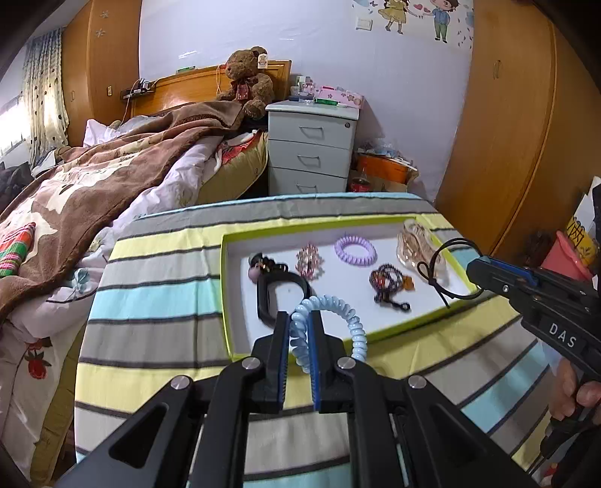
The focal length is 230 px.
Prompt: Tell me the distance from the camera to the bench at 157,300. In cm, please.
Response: 22.1 cm

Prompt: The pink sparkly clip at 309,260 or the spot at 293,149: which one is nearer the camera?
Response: The pink sparkly clip at 309,260

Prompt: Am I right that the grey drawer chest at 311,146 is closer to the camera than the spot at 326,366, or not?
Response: No

